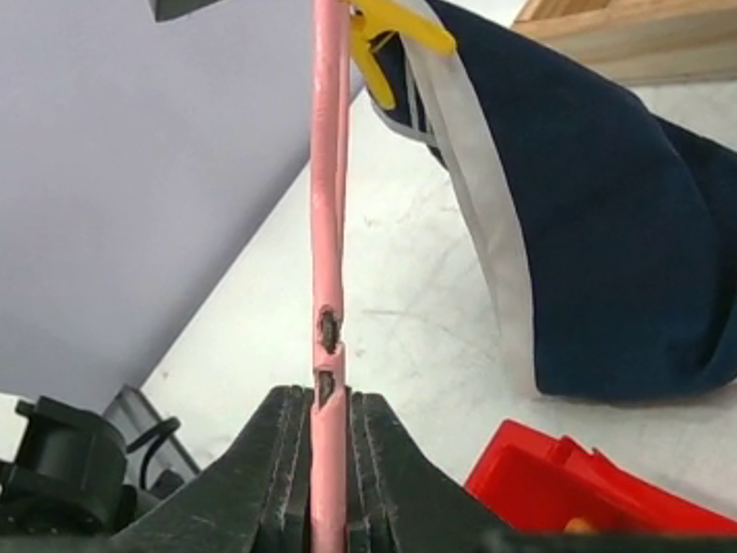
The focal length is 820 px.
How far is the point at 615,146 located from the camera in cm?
34.2

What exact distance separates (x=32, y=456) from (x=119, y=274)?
0.324 metres

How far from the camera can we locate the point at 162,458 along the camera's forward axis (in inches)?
25.73

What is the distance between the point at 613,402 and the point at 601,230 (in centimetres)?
8.7

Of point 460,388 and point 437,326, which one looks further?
point 437,326

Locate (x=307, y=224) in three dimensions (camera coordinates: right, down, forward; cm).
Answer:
(-5.5, -4.6, 73.5)

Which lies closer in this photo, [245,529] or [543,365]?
[245,529]

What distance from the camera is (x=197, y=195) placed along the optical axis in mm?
785

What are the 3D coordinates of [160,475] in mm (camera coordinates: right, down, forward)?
(-166, 158, 638)

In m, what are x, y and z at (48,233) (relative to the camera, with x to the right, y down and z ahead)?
(-0.290, -0.039, 0.726)

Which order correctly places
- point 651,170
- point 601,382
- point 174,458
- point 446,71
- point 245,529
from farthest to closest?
point 174,458 > point 601,382 > point 651,170 > point 446,71 > point 245,529

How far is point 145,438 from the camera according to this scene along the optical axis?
65.7 centimetres

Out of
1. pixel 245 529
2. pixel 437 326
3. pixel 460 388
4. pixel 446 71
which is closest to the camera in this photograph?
pixel 245 529

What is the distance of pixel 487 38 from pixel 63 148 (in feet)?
1.662

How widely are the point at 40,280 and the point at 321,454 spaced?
69.3cm

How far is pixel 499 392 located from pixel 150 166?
45.1 centimetres

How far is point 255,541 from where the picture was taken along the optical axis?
0.076 m

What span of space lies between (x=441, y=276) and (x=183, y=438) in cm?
26.8

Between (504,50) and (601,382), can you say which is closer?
(504,50)

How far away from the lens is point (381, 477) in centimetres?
9.6

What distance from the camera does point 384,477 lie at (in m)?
0.096

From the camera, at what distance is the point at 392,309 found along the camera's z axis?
56.0 centimetres

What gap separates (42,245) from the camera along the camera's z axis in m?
0.725
